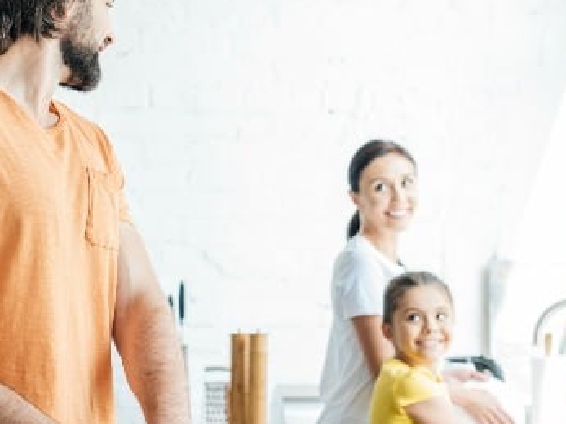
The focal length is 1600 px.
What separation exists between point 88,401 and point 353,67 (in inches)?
104

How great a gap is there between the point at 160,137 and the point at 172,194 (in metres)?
0.17

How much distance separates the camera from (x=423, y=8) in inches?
185

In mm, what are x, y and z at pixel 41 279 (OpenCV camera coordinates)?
(-313, 88, 2063)

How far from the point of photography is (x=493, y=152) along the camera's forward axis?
15.4 feet

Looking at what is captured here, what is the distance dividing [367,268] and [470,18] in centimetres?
129

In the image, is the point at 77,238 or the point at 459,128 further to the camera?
the point at 459,128

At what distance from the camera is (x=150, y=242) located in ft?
14.7

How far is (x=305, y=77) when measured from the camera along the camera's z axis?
4.62 m

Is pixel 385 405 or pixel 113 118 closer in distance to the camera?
pixel 385 405

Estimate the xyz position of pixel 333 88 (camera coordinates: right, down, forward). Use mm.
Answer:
(145, -355, 4628)

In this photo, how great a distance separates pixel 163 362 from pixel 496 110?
2640 millimetres

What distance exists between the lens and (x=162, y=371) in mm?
2242

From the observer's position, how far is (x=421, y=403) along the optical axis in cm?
339

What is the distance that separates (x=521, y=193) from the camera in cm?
471

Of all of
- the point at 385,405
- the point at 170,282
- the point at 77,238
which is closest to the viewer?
the point at 77,238

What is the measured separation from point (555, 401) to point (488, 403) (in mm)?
324

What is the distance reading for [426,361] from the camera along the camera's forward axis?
11.5ft

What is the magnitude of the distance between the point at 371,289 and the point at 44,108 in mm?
1578

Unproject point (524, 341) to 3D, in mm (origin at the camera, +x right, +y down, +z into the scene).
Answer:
(691, 372, 4632)

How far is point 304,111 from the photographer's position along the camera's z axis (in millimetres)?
4607

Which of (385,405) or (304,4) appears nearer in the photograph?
(385,405)

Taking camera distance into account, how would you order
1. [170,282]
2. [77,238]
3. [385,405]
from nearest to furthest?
1. [77,238]
2. [385,405]
3. [170,282]
